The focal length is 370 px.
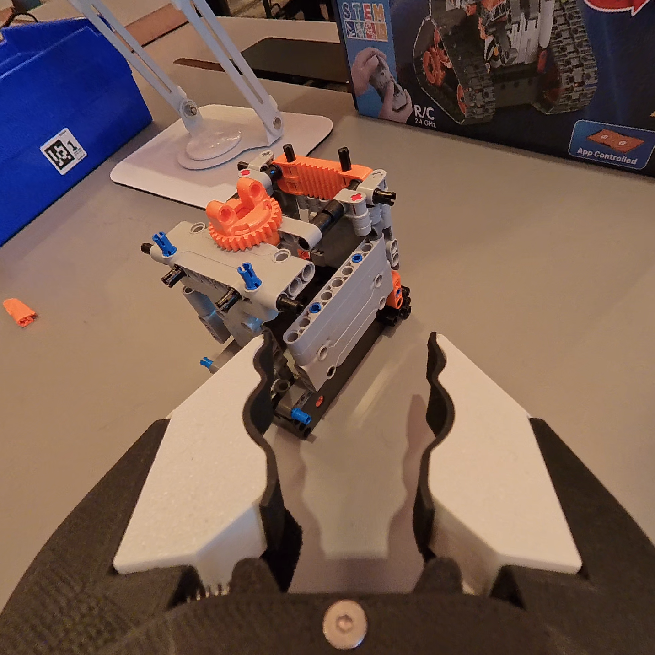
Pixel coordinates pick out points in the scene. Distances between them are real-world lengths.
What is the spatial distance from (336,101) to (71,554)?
0.486 m

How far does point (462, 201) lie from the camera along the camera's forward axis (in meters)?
0.290

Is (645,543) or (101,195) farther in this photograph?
(101,195)

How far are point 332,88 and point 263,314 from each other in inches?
17.70

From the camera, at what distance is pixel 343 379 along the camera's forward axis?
8.06 inches

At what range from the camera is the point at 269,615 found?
0.046 m

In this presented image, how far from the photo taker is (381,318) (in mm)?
217

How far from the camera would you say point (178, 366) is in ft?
0.831

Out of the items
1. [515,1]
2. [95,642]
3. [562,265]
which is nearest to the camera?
[95,642]

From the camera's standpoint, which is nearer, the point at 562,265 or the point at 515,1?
the point at 562,265

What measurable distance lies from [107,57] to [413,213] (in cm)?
41.2

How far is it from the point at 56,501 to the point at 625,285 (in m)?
0.349

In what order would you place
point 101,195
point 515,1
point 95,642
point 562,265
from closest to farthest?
point 95,642 < point 562,265 < point 515,1 < point 101,195

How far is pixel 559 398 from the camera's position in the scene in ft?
0.575

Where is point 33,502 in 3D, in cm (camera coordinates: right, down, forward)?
(-16.8, 10.2, 21.3)

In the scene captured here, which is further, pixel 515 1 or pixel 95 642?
pixel 515 1

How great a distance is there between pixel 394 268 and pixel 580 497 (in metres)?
0.142

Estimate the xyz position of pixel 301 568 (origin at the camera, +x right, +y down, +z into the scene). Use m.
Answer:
(-0.012, 0.110, 0.156)

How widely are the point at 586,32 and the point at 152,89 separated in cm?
59.6

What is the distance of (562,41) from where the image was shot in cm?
24.6

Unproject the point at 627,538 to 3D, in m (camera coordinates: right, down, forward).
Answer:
(0.053, 0.037, 0.057)

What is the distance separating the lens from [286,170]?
7.45 inches

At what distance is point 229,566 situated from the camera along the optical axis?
0.063 metres
